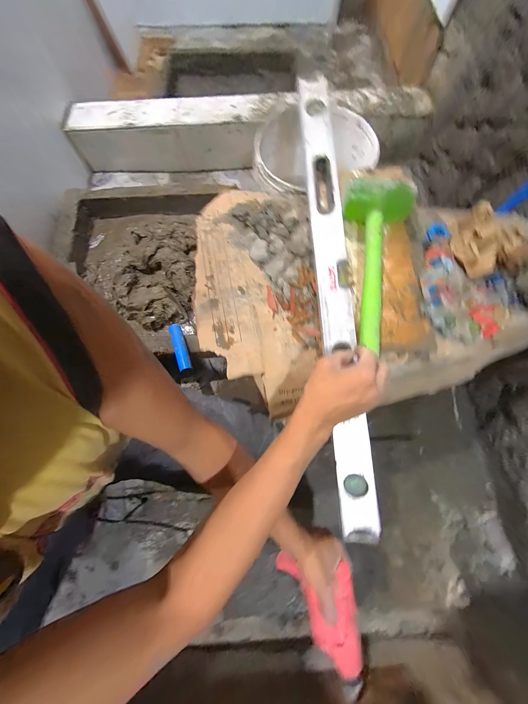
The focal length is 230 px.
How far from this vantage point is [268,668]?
46.9 cm

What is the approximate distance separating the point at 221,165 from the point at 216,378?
0.907 meters

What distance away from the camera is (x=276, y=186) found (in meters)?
0.542

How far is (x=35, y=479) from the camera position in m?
0.156

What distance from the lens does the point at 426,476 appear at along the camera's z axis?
0.637 m

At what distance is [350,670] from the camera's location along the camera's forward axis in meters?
0.351

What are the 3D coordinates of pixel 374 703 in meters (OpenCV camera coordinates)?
(0.199, 0.632, 0.405)

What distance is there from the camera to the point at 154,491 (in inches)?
24.93

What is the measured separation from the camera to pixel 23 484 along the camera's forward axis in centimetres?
15.1

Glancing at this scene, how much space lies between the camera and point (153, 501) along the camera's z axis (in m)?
0.620

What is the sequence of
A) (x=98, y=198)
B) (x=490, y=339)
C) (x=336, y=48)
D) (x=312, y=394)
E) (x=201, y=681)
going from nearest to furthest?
(x=312, y=394)
(x=490, y=339)
(x=201, y=681)
(x=98, y=198)
(x=336, y=48)

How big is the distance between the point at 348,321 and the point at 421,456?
0.550 meters

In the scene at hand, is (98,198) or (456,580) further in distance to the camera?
(98,198)

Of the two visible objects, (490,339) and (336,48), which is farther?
(336,48)

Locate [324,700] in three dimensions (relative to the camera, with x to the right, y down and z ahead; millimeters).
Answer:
(111, 642, 415)

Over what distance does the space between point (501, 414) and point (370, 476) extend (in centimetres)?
53.1

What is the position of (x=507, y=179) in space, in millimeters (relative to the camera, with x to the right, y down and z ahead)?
(644, -456, 594)

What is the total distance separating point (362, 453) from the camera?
0.348 m

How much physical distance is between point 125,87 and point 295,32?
3.724ft

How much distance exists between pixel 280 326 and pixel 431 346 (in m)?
0.259

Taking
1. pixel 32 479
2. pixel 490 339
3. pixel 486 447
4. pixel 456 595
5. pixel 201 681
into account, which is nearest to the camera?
pixel 32 479

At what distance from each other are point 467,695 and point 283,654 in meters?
0.340
